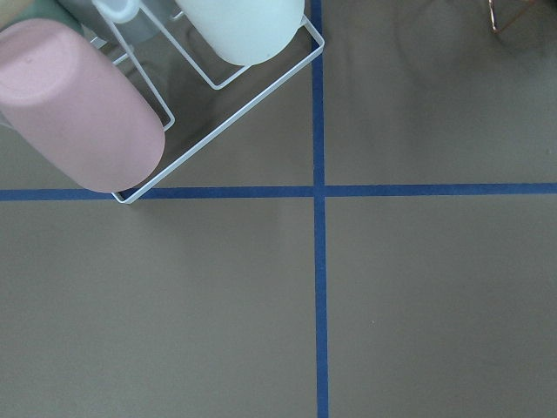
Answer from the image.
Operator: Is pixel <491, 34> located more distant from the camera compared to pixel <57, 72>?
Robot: Yep.
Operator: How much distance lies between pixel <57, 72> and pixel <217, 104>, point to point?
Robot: ~6.7 in.
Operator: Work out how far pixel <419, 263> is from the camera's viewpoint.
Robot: ~14.0 in.
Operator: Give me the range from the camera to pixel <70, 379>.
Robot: ~14.0 in.
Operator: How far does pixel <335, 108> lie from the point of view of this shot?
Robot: ~14.3 in.
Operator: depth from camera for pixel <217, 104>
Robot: ~14.3 in.
